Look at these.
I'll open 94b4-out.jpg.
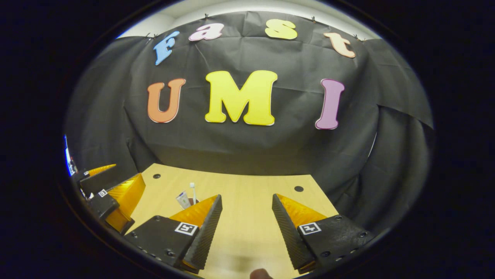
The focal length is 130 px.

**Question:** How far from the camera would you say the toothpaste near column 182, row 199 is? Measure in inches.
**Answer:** Approx. 11.3 inches.

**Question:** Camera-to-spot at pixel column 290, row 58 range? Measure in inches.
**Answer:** Approx. 18.5 inches.

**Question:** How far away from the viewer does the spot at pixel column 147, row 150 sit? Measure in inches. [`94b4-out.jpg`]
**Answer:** Approx. 26.8 inches.

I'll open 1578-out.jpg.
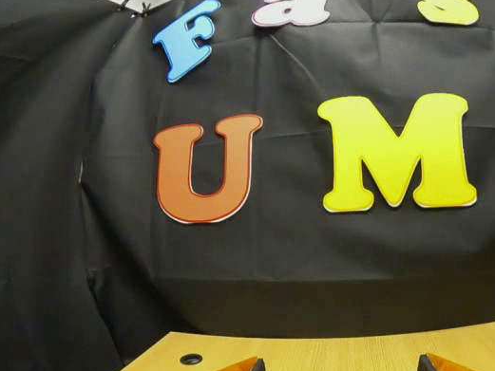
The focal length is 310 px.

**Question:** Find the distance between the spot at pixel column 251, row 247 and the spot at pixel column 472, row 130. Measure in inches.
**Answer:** Approx. 22.9 inches.

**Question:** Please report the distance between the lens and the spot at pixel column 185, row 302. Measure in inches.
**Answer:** Approx. 27.3 inches.

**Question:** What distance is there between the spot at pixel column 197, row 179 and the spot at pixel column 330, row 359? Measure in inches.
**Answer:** Approx. 21.4 inches.

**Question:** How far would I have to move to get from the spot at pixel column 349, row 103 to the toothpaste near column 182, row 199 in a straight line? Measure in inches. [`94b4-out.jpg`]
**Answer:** Approx. 35.3 inches.

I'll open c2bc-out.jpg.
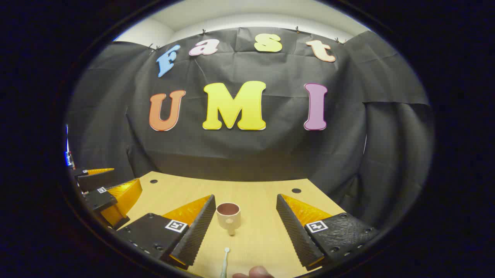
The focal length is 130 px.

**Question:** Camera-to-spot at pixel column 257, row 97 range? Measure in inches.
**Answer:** Approx. 24.9 inches.

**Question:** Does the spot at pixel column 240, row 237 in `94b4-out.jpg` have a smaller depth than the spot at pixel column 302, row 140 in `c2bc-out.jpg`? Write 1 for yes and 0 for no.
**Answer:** 1

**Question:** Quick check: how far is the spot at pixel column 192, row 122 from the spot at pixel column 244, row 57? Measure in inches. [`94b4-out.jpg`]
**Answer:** Approx. 18.8 inches.

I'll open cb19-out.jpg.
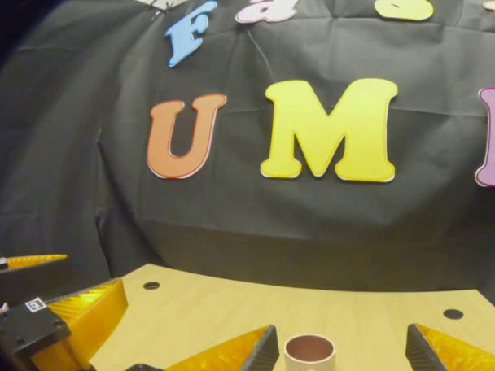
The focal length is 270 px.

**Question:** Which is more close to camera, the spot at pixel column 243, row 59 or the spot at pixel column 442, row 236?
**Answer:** The spot at pixel column 442, row 236.

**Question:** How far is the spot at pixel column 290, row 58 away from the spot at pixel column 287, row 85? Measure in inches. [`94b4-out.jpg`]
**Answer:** Approx. 7.2 inches.

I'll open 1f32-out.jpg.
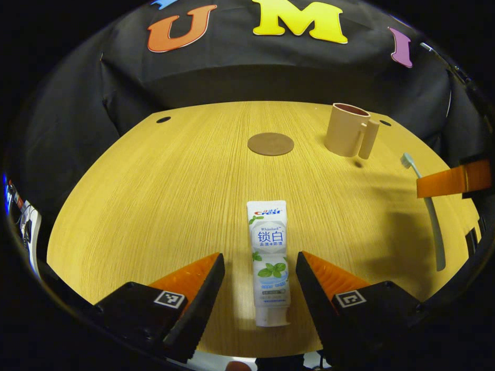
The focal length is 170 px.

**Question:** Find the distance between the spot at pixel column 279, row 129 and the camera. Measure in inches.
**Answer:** Approx. 14.2 inches.

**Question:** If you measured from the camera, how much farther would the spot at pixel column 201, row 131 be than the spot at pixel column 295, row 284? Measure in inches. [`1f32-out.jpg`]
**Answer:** Approx. 9.8 inches.

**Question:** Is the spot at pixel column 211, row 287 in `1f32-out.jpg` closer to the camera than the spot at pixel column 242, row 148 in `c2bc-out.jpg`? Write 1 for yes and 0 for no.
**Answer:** 1

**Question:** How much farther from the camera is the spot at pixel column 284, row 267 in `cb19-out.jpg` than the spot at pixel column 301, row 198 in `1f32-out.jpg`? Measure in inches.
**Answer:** 19.1 inches.

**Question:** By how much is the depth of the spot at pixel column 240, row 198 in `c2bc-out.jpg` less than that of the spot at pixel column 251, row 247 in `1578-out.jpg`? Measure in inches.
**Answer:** 5.4 inches.

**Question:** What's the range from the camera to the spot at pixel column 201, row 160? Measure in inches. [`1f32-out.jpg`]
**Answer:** Approx. 11.4 inches.

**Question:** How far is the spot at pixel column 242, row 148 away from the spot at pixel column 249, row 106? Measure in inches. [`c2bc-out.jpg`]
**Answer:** Approx. 10.2 inches.

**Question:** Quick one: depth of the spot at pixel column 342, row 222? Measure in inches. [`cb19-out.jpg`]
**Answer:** Approx. 24.5 inches.

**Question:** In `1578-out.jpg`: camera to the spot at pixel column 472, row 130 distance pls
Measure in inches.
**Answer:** Approx. 20.9 inches.

